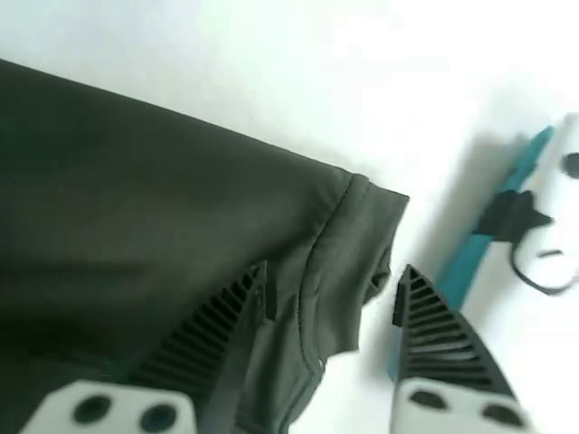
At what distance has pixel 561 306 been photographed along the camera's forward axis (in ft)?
0.491

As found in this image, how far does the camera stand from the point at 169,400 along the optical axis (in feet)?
0.244

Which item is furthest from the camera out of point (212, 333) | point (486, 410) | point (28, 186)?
point (28, 186)

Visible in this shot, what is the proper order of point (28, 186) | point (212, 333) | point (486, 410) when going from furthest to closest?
point (28, 186), point (212, 333), point (486, 410)

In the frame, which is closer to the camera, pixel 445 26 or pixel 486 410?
pixel 486 410

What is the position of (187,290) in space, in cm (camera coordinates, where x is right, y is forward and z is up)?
(-3.7, 15.7, -3.0)

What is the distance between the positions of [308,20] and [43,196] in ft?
0.403

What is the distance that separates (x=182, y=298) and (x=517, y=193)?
0.451ft

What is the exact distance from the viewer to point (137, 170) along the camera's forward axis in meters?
0.154

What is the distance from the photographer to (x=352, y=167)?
7.01 inches

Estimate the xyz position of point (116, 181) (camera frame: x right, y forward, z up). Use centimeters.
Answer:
(-6.2, 15.3, 1.1)

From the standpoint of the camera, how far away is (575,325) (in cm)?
15.0

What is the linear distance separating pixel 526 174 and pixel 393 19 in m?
0.083

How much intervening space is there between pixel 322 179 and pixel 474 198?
7.3 cm

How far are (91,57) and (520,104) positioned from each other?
0.595 feet

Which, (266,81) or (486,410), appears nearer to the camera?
(486,410)

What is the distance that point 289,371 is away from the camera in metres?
0.164

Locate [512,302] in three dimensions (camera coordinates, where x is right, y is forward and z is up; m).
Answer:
(0.083, 0.151, -0.033)

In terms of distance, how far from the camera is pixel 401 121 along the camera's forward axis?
0.581ft

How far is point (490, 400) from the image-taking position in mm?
74

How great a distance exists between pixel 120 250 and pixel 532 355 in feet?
0.509

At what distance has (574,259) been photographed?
150 millimetres

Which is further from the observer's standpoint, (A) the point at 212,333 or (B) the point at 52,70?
(B) the point at 52,70
